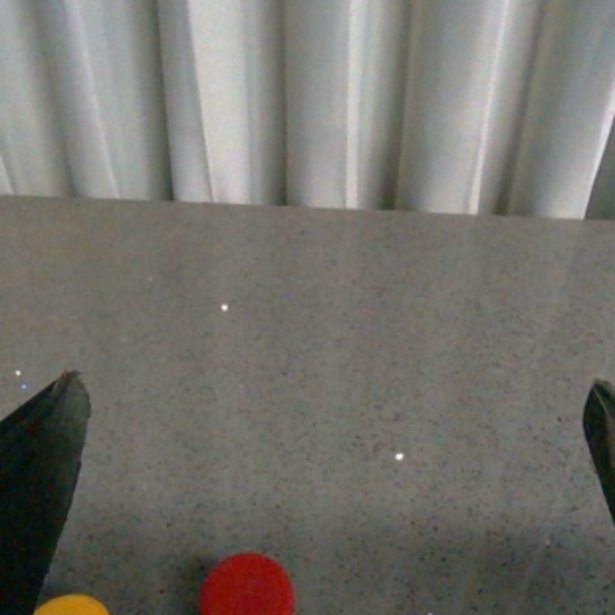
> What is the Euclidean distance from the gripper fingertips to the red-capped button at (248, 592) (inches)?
7.3 inches.
